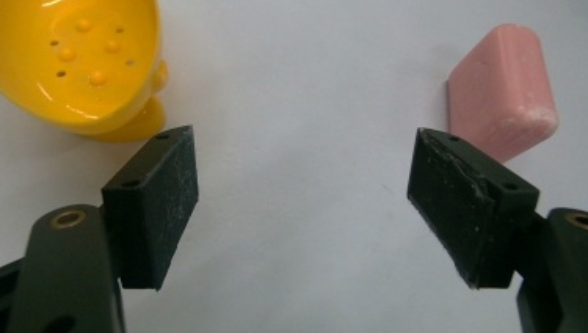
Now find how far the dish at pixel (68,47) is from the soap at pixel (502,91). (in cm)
About 22.4cm.

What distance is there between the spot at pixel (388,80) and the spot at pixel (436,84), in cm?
About 3.7cm.

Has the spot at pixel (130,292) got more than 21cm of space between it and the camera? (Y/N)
N.

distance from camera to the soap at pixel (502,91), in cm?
About 18.0cm.

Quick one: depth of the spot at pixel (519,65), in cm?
About 18.5cm.

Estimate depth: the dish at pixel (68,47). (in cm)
About 16.4cm.

